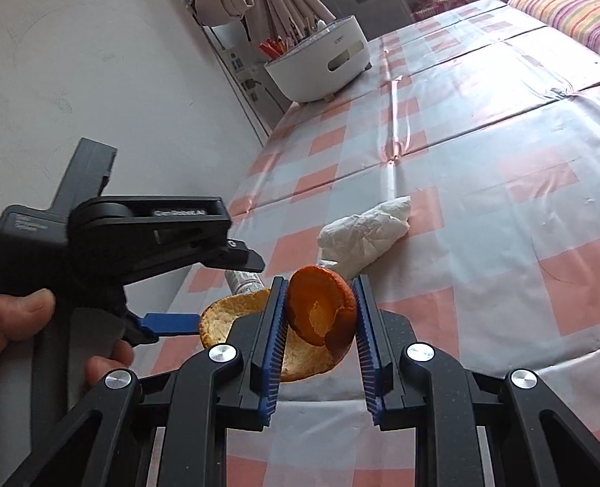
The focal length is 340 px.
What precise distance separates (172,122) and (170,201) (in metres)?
0.600

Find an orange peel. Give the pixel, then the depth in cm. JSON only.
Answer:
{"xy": [318, 313], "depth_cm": 11.5}

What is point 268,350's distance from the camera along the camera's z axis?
0.087m

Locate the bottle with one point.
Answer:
(247,283)

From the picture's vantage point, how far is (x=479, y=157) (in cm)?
26.5

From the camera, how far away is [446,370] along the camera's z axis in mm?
72

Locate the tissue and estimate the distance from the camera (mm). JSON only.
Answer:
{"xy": [366, 230], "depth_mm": 233}

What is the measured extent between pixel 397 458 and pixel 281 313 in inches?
4.35

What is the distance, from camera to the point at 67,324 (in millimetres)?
128

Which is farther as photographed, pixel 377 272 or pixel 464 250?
pixel 377 272

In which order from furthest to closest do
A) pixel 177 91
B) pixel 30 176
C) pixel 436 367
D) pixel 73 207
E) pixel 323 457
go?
pixel 177 91
pixel 30 176
pixel 323 457
pixel 73 207
pixel 436 367

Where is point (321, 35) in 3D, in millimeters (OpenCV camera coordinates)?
(36, -379, 546)

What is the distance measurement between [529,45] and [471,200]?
1.087ft

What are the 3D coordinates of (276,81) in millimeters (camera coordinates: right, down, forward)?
(-49, -320, 625)

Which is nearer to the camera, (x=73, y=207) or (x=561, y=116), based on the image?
(x=73, y=207)

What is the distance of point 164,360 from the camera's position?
307 millimetres

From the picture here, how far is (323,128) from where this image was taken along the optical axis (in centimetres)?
51.7

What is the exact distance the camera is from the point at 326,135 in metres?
0.490

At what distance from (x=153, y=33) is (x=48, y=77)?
340mm

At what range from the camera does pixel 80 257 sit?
12.8 cm
